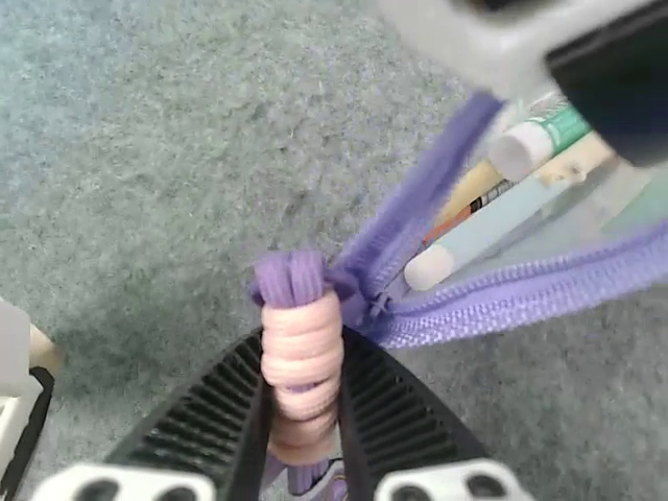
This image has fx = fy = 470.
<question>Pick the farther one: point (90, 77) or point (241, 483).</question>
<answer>Point (90, 77).</answer>
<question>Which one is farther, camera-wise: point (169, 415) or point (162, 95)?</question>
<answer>Point (162, 95).</answer>
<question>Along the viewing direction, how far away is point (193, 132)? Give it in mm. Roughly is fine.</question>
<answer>Around 311 mm.</answer>
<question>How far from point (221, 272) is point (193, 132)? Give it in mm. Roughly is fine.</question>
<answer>Around 105 mm.</answer>
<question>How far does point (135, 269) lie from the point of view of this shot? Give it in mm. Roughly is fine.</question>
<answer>Around 265 mm.</answer>
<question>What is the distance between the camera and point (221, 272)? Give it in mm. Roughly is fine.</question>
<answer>Around 267 mm.</answer>
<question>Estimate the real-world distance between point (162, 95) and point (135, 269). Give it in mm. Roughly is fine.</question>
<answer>Around 131 mm.</answer>
